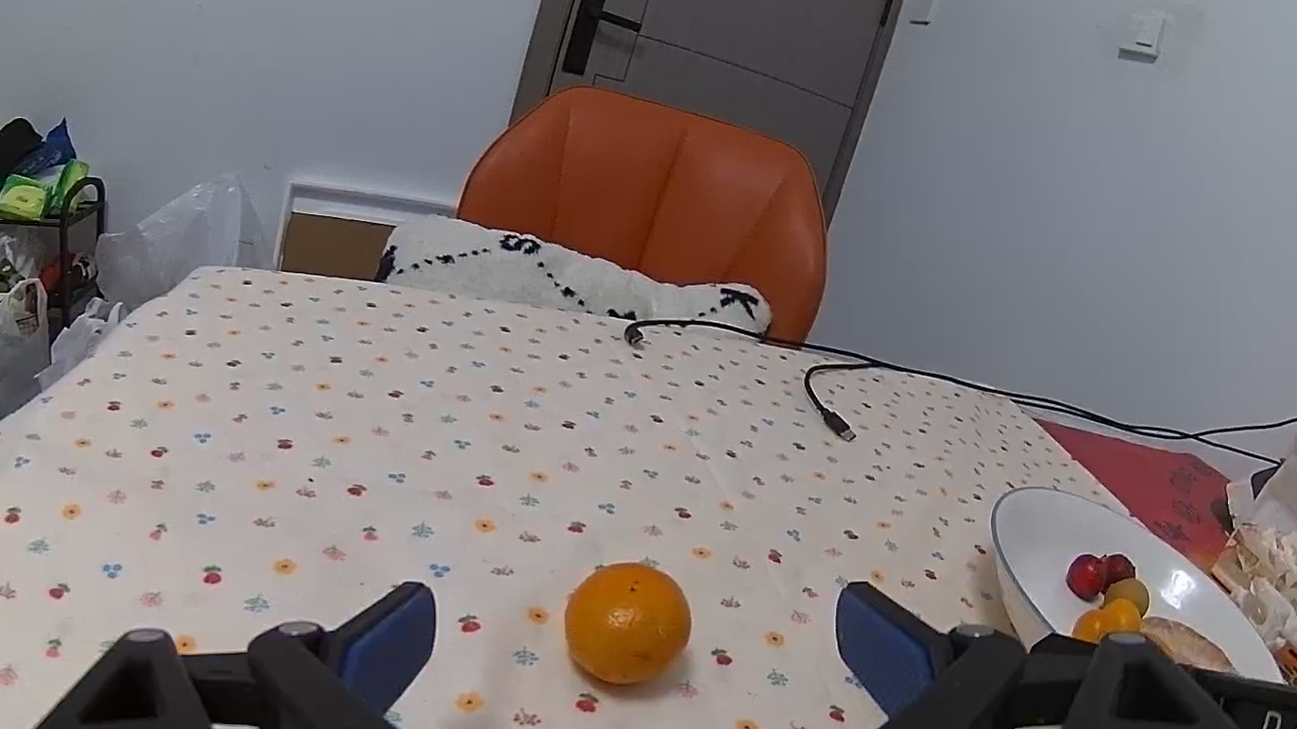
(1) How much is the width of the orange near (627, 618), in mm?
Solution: 38 millimeters.
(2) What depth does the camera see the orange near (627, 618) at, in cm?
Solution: 20.1 centimeters.
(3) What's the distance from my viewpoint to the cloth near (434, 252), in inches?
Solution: 30.9 inches.
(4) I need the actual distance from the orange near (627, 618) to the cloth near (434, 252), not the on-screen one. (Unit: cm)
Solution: 68.2 centimeters.
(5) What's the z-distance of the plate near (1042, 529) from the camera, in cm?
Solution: 34.0 centimeters.
